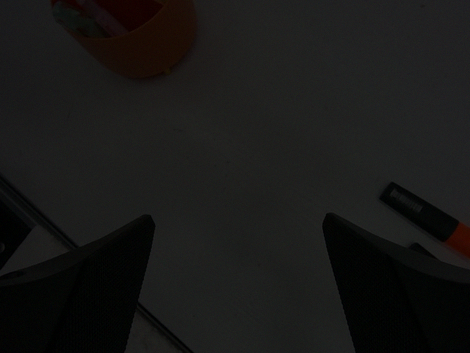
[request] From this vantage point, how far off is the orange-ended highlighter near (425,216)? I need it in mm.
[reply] Around 290 mm.
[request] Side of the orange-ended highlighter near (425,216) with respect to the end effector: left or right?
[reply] Right.
